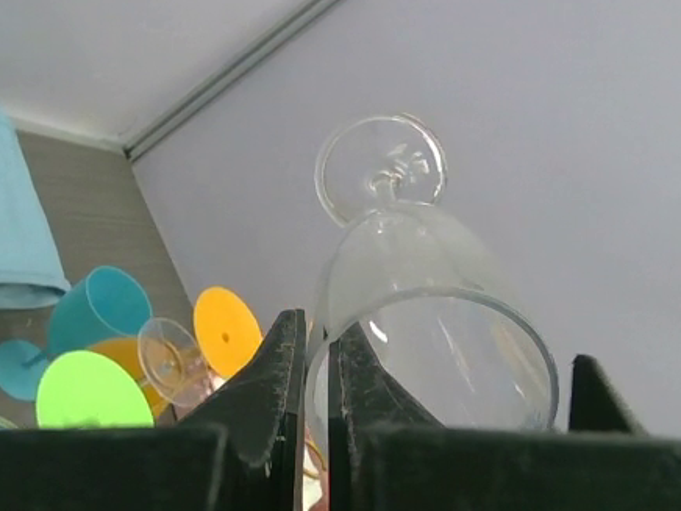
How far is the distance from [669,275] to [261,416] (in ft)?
2.814

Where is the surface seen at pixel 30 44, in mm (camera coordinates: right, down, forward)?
(-413, -281, 796)

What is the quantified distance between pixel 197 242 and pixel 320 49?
1.304ft

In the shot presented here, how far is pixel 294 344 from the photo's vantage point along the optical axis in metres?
0.119

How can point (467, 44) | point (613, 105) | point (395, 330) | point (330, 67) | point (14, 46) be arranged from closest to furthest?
point (395, 330)
point (14, 46)
point (613, 105)
point (467, 44)
point (330, 67)

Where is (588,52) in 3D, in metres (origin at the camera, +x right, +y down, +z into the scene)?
(0.347, -0.286, 0.865)

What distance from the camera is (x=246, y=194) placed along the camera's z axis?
105.6 cm

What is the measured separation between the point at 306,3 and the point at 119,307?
610mm

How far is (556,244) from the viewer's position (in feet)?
2.853

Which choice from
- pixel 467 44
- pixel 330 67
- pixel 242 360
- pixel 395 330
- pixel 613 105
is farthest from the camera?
pixel 330 67

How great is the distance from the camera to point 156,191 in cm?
111.4

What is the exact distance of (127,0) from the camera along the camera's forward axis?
0.812 meters

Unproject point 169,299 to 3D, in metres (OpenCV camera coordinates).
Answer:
(-0.278, 0.071, 0.986)

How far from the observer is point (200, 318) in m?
0.422

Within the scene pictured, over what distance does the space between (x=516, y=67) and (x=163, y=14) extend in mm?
518

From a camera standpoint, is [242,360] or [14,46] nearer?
[242,360]

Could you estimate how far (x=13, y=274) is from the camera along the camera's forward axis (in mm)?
670

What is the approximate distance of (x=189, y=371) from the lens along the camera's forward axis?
15.30 inches

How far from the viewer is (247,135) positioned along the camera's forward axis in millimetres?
1058

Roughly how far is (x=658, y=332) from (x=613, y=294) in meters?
0.073

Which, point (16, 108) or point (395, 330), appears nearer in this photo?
point (395, 330)

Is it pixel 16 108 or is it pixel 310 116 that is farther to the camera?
pixel 310 116

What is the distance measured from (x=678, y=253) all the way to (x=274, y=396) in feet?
2.801
